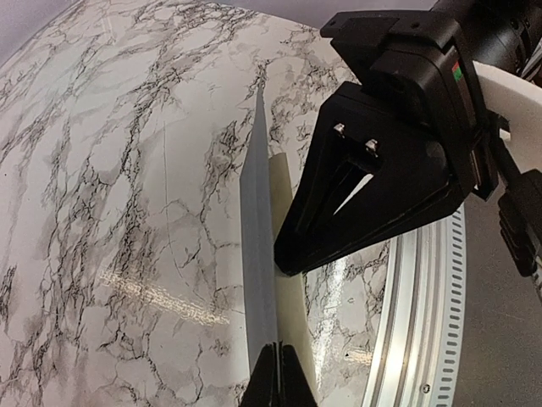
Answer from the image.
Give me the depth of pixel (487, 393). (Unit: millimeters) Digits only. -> 246
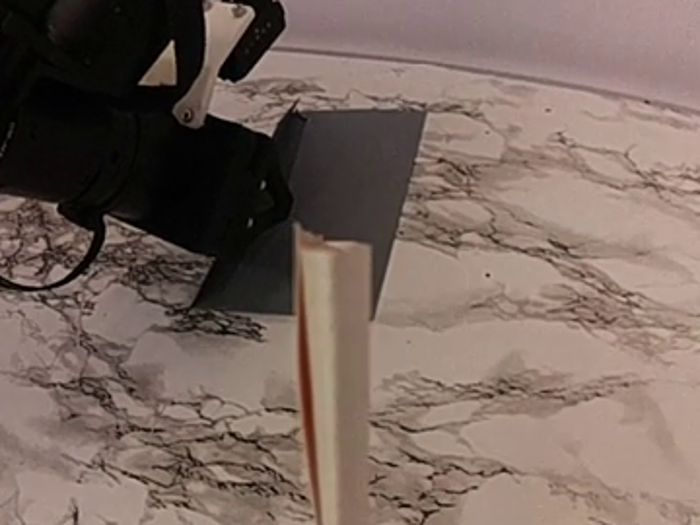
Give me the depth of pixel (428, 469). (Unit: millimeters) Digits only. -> 288
